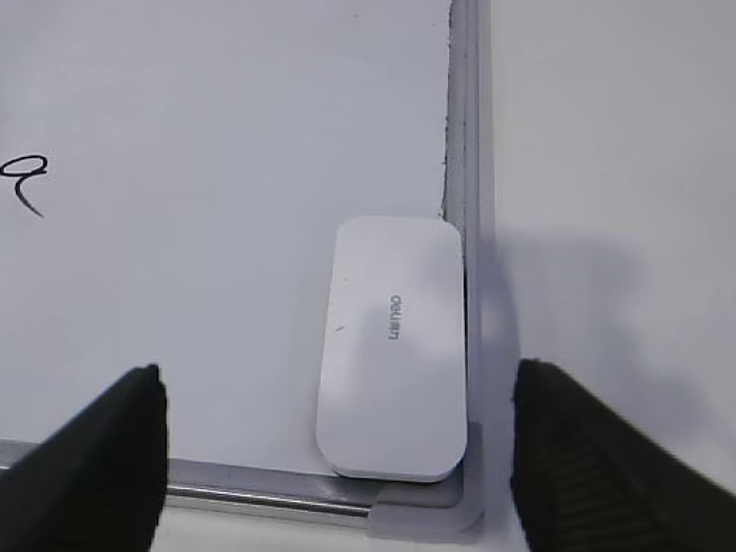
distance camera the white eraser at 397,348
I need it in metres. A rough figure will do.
It's 0.30 meters away.
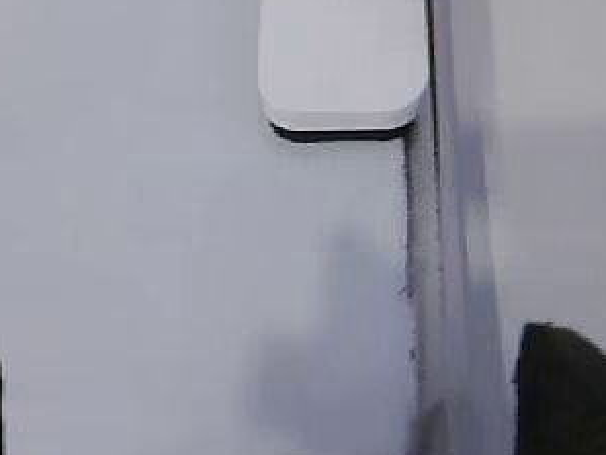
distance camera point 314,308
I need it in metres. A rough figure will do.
It's 0.34 meters away.
